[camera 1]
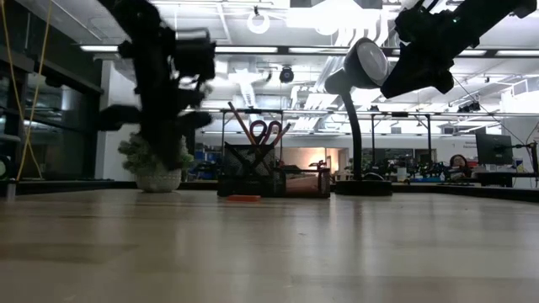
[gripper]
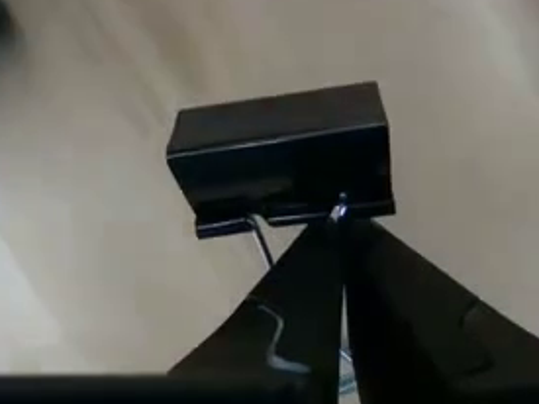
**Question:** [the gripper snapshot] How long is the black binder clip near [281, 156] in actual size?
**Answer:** 3.4 centimeters

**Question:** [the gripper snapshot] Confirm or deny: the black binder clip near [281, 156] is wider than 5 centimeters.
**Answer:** Nope

